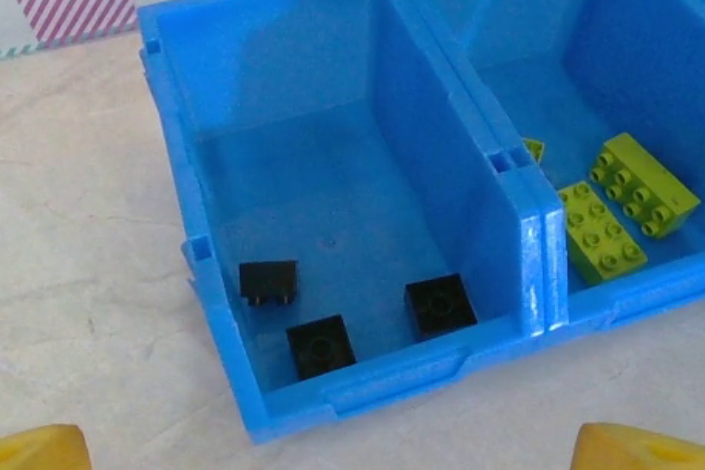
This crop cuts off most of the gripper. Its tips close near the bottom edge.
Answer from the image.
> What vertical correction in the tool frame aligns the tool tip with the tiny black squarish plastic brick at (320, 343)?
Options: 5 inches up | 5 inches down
5 inches down
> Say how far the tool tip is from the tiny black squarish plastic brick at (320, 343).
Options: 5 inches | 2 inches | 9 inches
9 inches
